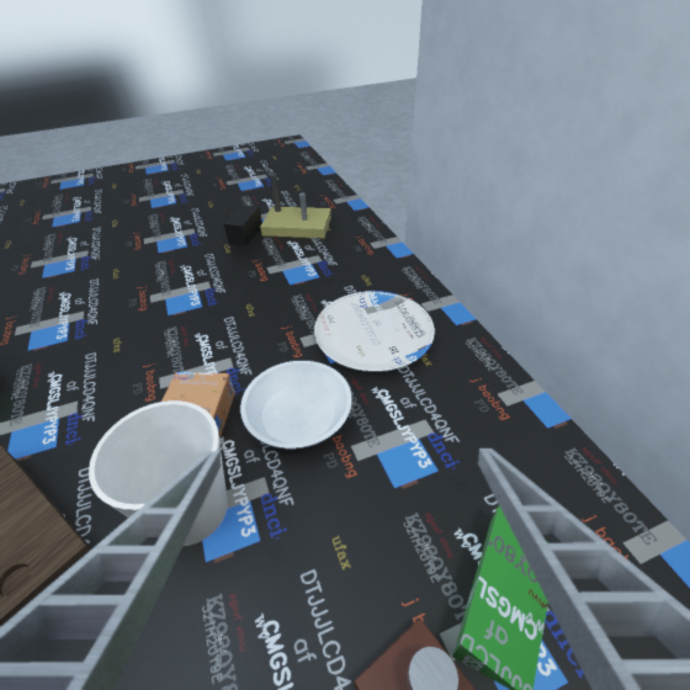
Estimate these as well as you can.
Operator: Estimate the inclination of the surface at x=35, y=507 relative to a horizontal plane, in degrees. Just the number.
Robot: 0
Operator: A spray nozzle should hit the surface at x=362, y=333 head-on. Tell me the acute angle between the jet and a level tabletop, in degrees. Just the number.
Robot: 90
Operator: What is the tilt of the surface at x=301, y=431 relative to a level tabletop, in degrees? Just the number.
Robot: 0
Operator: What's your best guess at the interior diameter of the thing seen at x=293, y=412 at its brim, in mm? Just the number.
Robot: 91
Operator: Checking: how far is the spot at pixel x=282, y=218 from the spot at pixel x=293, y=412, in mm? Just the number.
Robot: 360
